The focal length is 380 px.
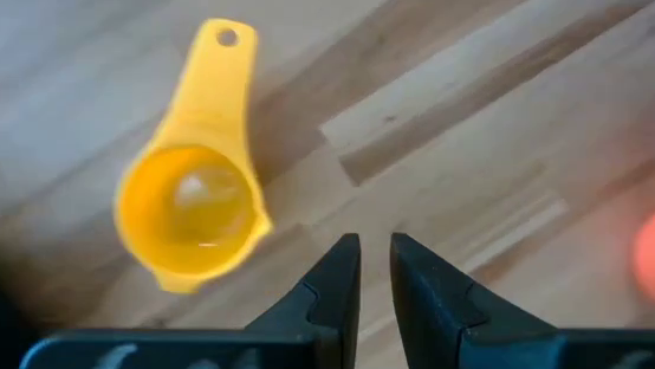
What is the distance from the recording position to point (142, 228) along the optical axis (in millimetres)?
206

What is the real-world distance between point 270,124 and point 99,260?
0.440ft

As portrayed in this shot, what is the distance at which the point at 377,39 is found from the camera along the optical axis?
0.766 ft

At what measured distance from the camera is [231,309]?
246 mm

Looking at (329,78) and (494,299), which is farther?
(329,78)

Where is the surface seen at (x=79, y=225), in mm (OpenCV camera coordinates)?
(-150, 25, 237)

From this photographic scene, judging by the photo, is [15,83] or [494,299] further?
[15,83]

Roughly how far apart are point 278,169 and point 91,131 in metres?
0.11

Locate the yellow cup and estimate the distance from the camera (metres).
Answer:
(190, 211), 0.235 metres

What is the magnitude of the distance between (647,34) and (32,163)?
1.295ft

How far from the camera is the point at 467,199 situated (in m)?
0.24

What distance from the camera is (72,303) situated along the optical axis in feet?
0.79

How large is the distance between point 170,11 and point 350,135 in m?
0.13

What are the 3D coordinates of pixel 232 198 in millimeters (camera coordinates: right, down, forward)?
(-57, 8, 235)

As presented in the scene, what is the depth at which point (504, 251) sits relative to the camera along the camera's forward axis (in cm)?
24.9

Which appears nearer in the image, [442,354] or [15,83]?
[442,354]

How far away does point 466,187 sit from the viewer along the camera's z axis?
9.61 inches

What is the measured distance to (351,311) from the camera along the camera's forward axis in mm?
74
